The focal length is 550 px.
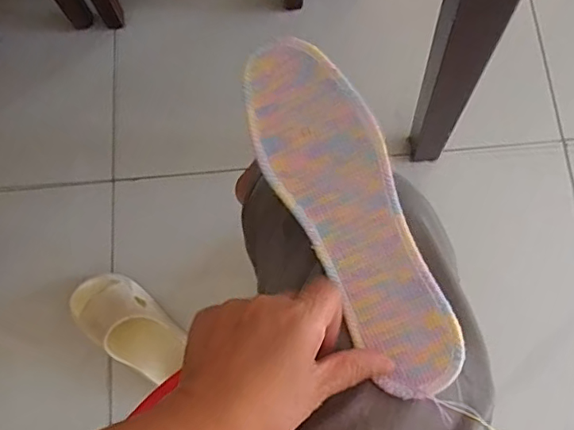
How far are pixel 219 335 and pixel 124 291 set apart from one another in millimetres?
645

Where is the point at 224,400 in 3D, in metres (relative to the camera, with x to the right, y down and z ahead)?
(-0.030, 0.090, 0.266)

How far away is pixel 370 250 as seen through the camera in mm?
340

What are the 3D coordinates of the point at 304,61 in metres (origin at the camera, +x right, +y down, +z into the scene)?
(0.012, -0.105, 0.372)

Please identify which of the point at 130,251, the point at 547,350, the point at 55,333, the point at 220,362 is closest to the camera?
the point at 220,362

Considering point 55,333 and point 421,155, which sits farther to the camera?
point 55,333

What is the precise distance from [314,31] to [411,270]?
870mm

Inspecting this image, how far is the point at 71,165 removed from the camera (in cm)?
119.2

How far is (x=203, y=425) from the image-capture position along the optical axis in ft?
0.845

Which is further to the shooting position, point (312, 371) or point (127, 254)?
point (127, 254)

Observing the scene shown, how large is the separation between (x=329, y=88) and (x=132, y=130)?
723mm

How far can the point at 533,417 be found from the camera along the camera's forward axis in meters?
0.860

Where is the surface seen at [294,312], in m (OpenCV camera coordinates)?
(0.004, 0.050, 0.283)

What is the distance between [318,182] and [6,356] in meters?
0.932

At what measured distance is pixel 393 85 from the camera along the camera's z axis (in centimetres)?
96.6

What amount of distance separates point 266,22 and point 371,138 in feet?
2.523

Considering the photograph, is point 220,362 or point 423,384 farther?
point 423,384

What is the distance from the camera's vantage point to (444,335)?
315 millimetres

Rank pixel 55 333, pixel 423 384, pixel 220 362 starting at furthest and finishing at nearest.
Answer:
pixel 55 333 > pixel 423 384 > pixel 220 362

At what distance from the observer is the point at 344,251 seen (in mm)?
343

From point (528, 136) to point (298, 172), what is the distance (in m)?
0.731

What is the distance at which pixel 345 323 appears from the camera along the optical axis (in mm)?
334

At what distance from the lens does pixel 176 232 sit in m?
1.000
